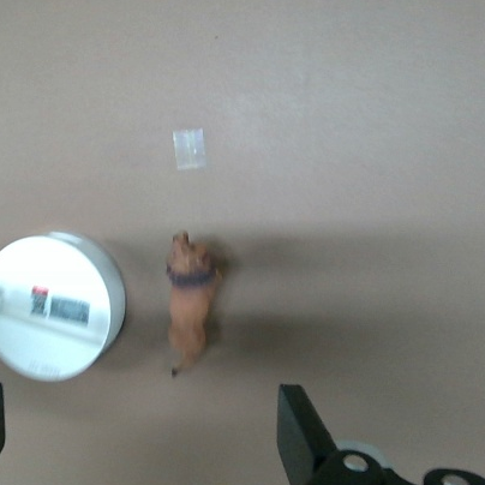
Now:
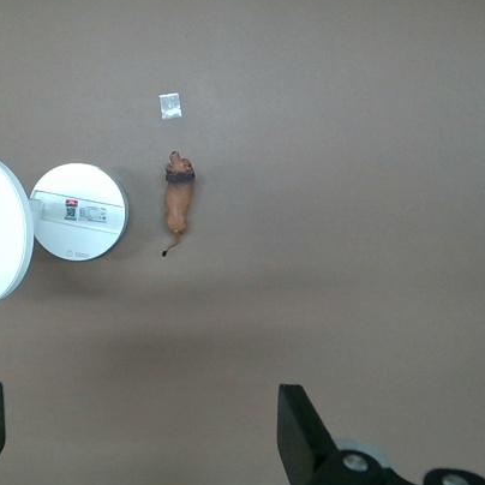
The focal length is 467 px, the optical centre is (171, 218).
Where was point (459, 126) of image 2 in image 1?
out of view
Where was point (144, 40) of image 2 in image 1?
[151, 46]
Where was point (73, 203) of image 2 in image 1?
[43, 292]
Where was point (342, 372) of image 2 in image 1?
out of view
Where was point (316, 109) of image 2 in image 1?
[436, 157]
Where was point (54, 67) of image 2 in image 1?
[24, 91]
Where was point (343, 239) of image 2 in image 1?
[476, 377]
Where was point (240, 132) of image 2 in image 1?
[301, 192]
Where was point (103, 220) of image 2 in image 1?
[84, 319]
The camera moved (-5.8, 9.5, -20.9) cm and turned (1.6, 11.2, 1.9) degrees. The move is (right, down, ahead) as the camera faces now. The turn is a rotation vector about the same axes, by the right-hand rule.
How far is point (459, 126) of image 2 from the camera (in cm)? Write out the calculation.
Match in image 1: out of view, so can't triangulate
Depth ≈ 56.7 cm
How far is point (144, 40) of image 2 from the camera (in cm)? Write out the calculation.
Match in image 1: (151, 46)
Lens distortion: small
With the camera's turn undone = (151, 46) rotated by (-1.6, -11.2, -1.9) degrees = (53, 58)
Disparity in x = 53 - 144 = -91 px
Pixels from centre = 53 - 171 = -118 px
Depth = (focal length · move right - pixels from centre · move ahead) / disparity = (467 · (-5.8) - (-118) · (-20.9)) / (-91) = (-2708.6 - 2466.2) / (-91) = -5174.8 / (-91) = 56.9 cm
